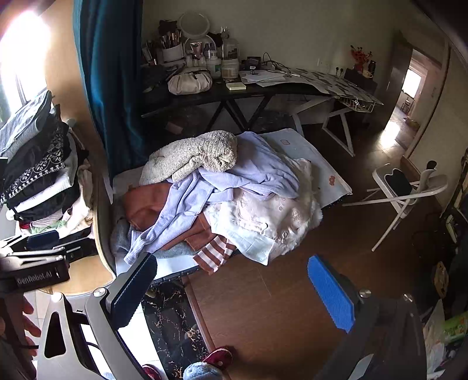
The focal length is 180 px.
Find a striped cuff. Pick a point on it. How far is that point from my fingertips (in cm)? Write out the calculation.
Where the fingertips would meet: at (233, 248), depth ≈ 12.9 cm
Striped cuff: at (213, 254), depth ≈ 50.1 cm
Forward = object depth − fingertip depth = 50.1 − 12.9 = 37.2 cm
Right of the fingertips ≈ -5.3 cm
Down from the fingertips ≈ 12.4 cm
Straight-line distance = √(forward² + right² + down²) = √(37.2² + (-5.3)² + 12.4²) = 39.6 cm
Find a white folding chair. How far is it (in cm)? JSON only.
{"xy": [381, 177], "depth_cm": 85.4}
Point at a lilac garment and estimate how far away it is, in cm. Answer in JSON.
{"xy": [249, 172], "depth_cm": 53.3}
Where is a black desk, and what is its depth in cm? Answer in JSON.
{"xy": [263, 93], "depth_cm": 76.5}
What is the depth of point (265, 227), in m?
0.496
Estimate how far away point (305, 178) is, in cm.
62.1
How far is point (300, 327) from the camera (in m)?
0.728
